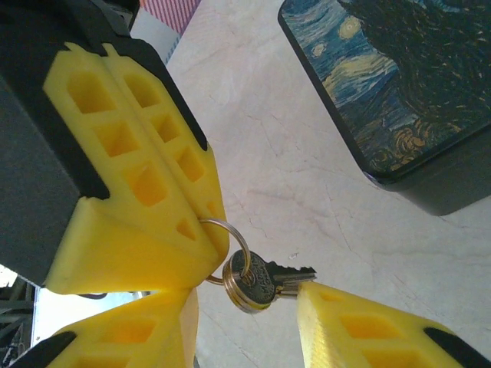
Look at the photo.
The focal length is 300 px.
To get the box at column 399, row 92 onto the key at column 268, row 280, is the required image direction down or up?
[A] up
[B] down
B
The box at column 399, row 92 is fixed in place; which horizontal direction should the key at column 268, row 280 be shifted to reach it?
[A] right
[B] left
A
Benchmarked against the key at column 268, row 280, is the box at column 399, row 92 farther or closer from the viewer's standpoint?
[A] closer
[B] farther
B
